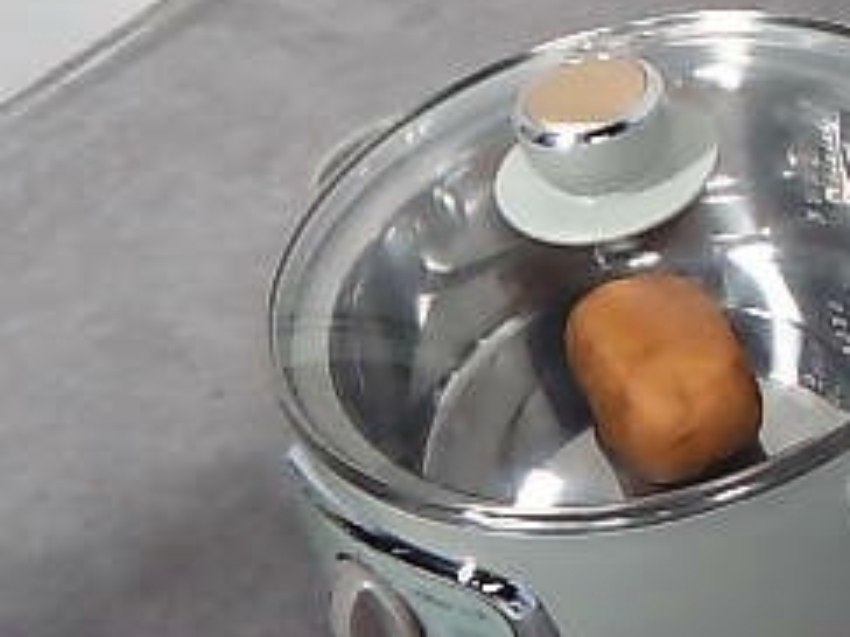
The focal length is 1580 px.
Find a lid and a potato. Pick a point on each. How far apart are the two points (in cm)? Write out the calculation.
Lid: pixel (792, 166), depth ≈ 57.1 cm
Potato: pixel (652, 351), depth ≈ 52.0 cm
Offset across the image ≈ 8.5 cm
Depth offset = 57.1 - 52.0 = 5.1 cm
Distance = √(offset across the image² + depth offset²) = √(8.5² + 5.1²) = 9.9 cm
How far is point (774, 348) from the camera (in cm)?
59.8
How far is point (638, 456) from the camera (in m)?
0.53
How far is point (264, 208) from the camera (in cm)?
80.5
